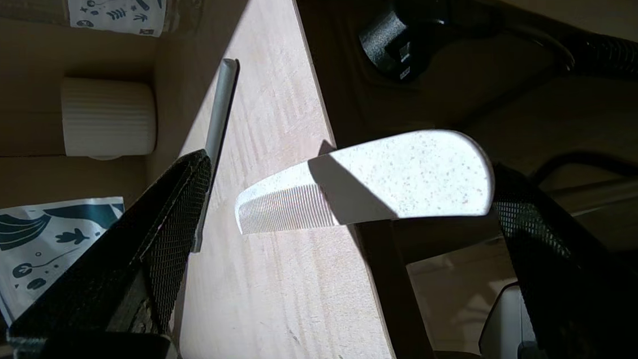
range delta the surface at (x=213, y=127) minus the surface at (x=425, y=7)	8.5 cm
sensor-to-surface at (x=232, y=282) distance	27.2 cm
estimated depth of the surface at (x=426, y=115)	19.5 cm
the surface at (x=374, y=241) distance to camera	14.6 cm
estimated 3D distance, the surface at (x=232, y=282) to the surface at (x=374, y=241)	16.1 cm
